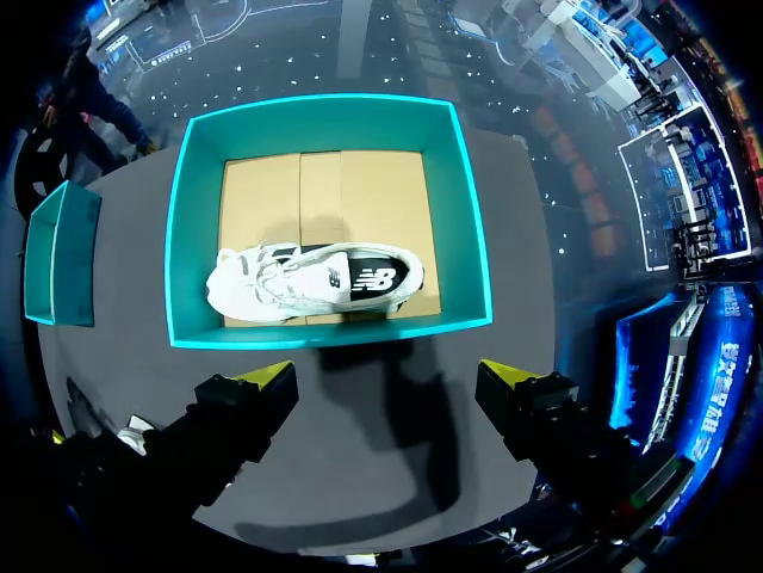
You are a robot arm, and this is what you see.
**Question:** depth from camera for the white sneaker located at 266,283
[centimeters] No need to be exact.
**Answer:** 27 centimeters.

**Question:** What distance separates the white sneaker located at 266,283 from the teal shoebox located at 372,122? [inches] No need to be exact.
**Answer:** 10 inches.

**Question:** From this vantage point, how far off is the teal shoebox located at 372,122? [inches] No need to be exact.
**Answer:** 13 inches.

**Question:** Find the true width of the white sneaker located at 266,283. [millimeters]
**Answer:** 75 millimeters.

